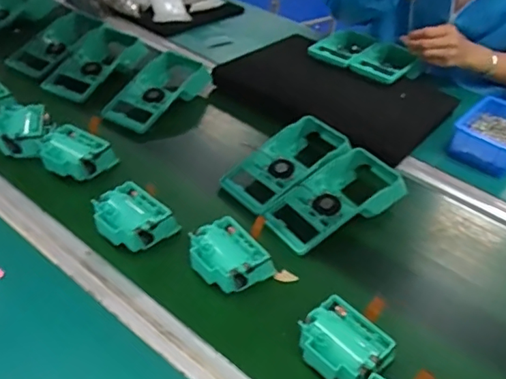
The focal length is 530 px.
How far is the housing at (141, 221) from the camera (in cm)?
60.2
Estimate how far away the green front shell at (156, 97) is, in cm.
85.9
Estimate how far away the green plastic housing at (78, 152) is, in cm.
70.1
